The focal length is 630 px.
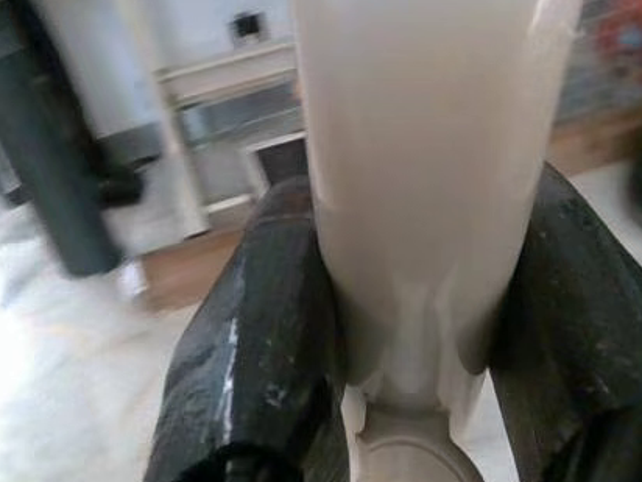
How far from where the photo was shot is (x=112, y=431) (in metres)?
0.966

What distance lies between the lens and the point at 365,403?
0.266 feet

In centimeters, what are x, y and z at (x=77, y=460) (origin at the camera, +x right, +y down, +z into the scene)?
(-35.3, 31.8, 94.3)

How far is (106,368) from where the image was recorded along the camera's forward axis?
1.057 m

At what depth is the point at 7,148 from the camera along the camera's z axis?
1.074 m

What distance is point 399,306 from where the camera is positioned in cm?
6.8

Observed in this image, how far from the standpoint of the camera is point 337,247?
2.56 inches

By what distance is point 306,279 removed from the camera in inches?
2.59

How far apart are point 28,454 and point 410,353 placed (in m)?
1.041

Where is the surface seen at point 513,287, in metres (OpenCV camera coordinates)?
(0.021, 0.005, 0.069)

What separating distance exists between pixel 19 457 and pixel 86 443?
102 mm

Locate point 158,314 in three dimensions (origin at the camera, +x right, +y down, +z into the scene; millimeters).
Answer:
(-286, 128, 1133)

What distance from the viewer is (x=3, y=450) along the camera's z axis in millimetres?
980

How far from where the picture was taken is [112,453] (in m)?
0.941
